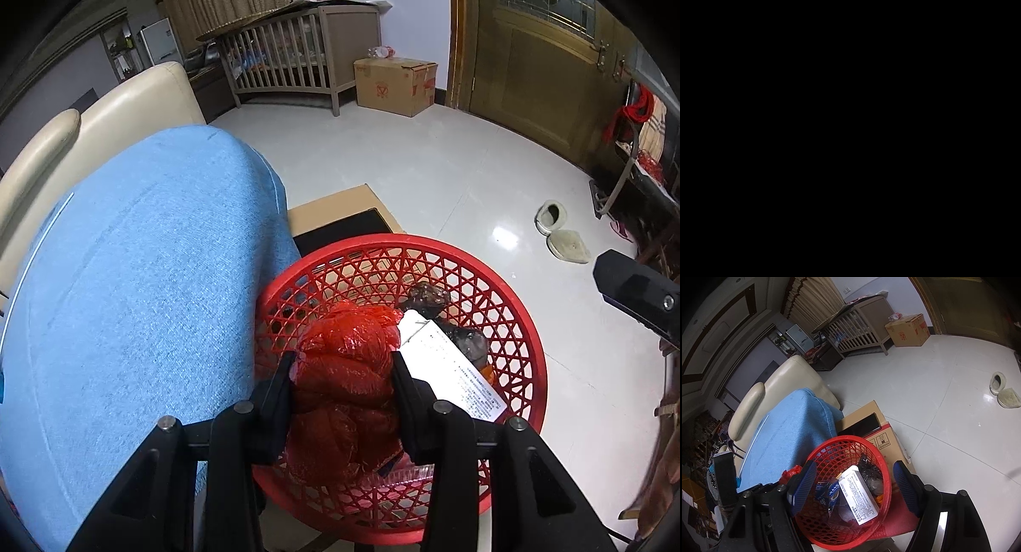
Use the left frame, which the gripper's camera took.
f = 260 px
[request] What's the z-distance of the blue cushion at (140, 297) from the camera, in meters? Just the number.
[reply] 0.161
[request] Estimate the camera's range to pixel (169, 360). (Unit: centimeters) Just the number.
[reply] 13.4
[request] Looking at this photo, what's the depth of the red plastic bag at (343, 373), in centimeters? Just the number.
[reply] 9.1
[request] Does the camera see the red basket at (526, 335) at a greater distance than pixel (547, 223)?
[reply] no
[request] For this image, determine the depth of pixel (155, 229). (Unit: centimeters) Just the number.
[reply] 19.8
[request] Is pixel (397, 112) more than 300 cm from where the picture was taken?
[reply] no
